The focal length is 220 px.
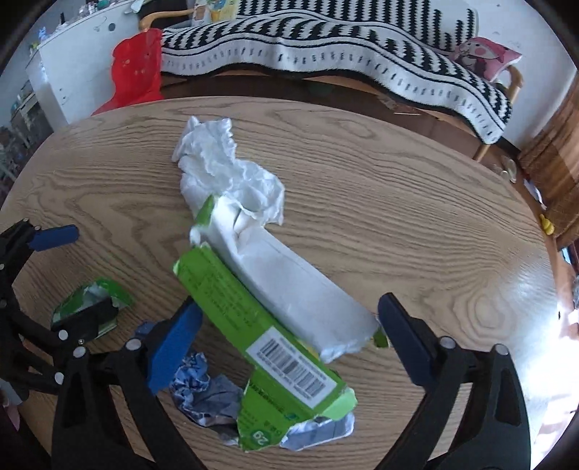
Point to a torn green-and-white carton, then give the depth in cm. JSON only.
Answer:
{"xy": [275, 307], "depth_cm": 9.0}

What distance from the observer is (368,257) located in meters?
0.144

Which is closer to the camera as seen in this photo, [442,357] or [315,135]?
[442,357]

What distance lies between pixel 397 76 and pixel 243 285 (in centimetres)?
77.3

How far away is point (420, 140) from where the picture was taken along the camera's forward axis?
0.213 meters

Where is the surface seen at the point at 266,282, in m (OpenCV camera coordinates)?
(-0.011, 0.020, 0.095)

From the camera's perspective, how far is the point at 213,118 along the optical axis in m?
0.217

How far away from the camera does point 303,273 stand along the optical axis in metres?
0.102

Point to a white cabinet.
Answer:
(72, 72)

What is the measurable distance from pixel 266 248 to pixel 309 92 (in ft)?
3.967

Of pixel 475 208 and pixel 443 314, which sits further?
pixel 475 208

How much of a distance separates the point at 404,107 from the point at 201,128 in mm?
1441

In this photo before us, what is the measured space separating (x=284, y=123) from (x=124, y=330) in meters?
0.236

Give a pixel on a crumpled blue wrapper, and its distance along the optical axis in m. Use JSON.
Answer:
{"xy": [203, 391], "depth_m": 0.097}

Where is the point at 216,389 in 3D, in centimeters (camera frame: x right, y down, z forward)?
(-4.2, 8.6, 9.8)

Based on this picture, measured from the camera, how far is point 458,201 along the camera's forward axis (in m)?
0.173

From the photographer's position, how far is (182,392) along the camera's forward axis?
0.299ft

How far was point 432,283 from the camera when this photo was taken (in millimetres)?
135

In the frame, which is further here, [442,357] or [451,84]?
[451,84]

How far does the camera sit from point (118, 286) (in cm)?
11.4
